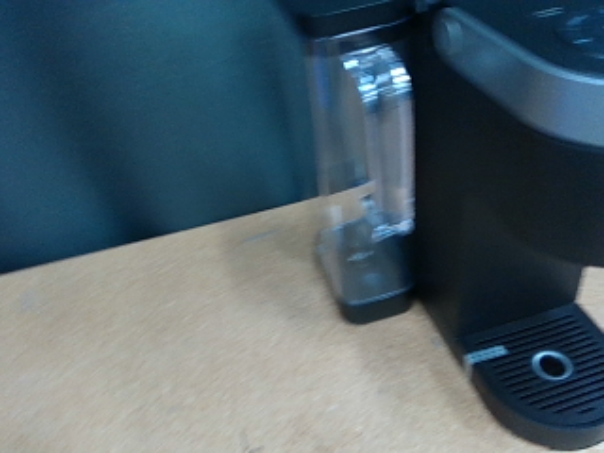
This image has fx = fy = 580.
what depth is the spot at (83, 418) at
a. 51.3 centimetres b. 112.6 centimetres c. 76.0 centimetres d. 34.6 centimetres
a
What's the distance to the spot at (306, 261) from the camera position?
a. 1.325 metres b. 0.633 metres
b
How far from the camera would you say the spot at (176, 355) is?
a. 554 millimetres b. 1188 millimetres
a
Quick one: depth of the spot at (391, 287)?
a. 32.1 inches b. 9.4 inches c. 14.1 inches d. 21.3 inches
d
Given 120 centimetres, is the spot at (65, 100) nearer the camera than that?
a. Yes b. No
a
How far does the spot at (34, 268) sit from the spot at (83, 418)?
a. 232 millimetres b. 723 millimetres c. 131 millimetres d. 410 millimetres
a
